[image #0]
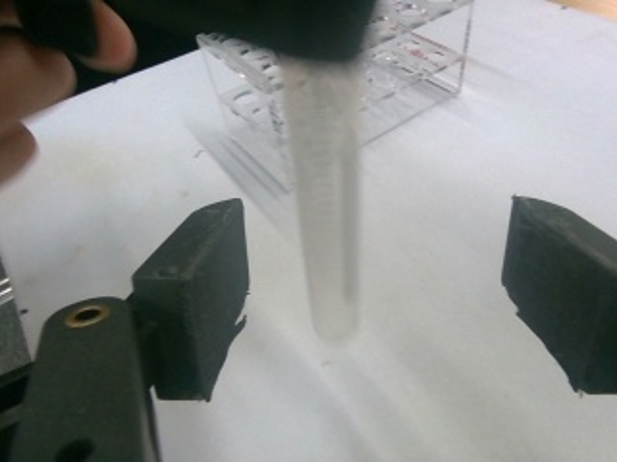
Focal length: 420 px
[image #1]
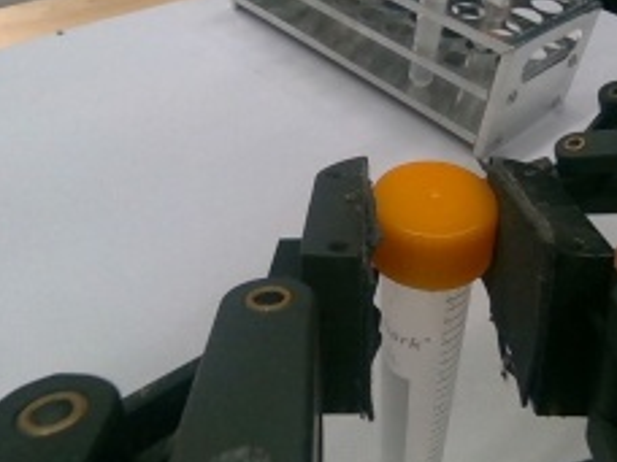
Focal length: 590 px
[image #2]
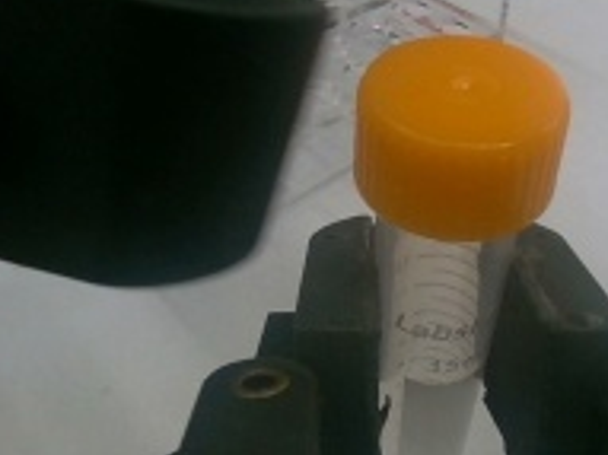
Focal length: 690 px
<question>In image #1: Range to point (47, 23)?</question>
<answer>Roughly 18.3 inches from the viewpoint.</answer>
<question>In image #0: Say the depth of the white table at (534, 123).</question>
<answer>It's 10.6 inches away.</answer>
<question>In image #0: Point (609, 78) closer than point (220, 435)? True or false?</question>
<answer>False.</answer>
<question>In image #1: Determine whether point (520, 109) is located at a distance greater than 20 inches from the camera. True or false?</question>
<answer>False.</answer>
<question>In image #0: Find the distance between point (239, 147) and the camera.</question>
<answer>11.8 inches from the camera.</answer>
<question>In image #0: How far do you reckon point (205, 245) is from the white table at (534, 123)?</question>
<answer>That's roughly 10.5 inches.</answer>
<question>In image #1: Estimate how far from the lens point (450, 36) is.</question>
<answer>Roughly 13.0 inches.</answer>
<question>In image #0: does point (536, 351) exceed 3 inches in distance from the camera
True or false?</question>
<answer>True.</answer>
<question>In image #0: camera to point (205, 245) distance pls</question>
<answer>Looks like 3.2 inches.</answer>
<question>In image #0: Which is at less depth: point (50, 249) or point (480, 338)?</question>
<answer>Point (480, 338) is closer to the camera.</answer>
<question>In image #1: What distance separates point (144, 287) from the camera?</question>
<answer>10.5 inches from the camera.</answer>
